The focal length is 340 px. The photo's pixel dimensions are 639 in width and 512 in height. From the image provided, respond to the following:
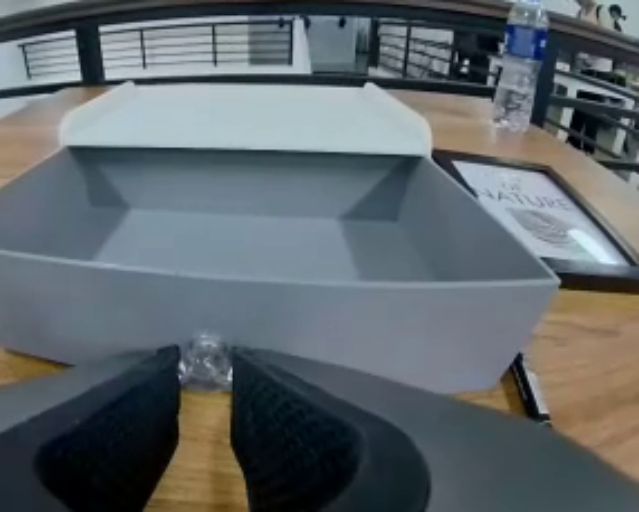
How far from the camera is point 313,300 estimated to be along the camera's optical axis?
0.118m

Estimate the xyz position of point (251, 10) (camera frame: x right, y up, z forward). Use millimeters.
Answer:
(-133, 586, 659)

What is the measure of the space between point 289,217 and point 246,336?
12.8 cm

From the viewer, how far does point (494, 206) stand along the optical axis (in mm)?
296

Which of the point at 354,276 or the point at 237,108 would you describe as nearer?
the point at 354,276

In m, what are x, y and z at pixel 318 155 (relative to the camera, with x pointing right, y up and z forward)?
(0.001, 0.064, 0.212)

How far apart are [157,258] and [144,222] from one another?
0.042m

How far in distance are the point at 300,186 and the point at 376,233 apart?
0.197ft

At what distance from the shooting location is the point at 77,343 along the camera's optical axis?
0.373ft

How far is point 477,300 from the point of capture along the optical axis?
0.131 m

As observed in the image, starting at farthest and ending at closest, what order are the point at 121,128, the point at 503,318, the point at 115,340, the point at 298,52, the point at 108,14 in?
the point at 298,52 > the point at 108,14 > the point at 121,128 > the point at 503,318 > the point at 115,340

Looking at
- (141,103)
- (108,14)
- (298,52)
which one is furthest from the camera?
(298,52)

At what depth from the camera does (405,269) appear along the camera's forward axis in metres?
0.203

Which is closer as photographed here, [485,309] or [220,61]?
[485,309]

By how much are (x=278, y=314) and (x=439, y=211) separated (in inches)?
4.69

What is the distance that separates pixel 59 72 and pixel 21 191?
23.925 feet

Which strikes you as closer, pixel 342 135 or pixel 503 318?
pixel 503 318

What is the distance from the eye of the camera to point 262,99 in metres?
0.248

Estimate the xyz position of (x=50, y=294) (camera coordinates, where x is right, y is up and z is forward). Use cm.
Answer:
(-9.8, -1.9, 10.0)

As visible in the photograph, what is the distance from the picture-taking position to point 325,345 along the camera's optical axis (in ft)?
0.420

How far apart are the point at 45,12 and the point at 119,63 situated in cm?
591.0

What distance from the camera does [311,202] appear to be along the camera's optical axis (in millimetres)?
232

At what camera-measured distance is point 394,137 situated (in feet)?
0.686
